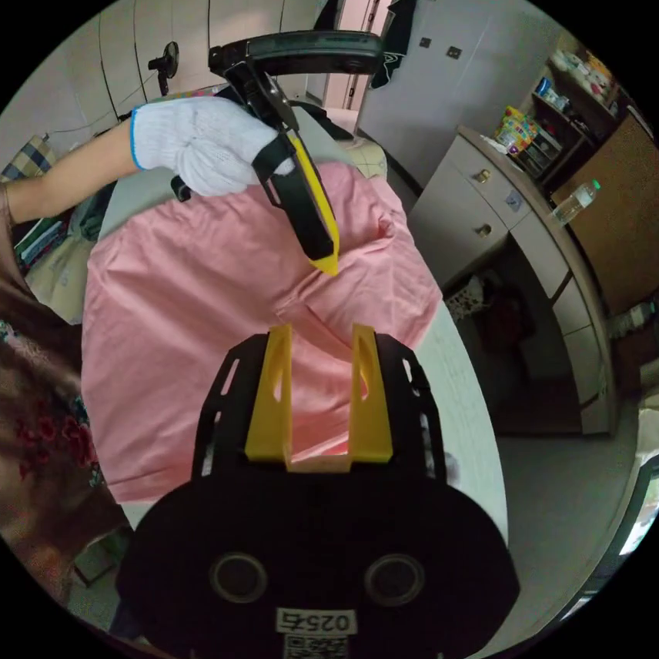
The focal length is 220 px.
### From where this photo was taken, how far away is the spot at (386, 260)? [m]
About 0.345 m.

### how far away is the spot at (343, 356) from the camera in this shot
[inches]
Maybe 11.5 in.

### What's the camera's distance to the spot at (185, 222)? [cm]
I'd estimate 31.5 cm.

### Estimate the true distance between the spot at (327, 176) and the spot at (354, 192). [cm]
About 7.2 cm, straight-line.

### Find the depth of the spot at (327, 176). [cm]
39.0 cm, roughly.

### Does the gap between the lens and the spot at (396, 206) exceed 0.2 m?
Yes.

